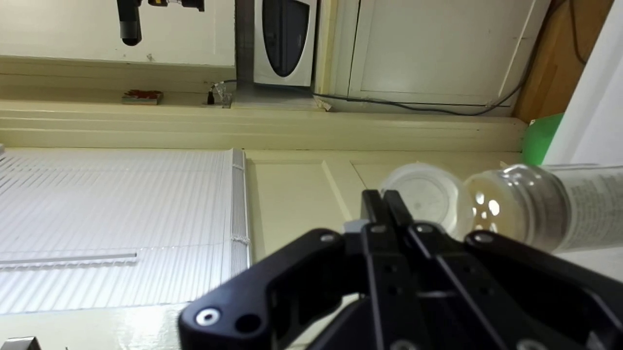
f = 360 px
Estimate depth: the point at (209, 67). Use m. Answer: Roughly 1.55 m
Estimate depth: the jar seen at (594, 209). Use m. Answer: Roughly 0.15 m
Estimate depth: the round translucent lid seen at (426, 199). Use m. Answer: Roughly 0.19 m
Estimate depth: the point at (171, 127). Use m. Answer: Roughly 1.32 m
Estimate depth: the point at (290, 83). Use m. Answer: Roughly 1.69 m
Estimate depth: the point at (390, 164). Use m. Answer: Roughly 1.40 m
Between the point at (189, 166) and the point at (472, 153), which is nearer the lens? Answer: The point at (189, 166)
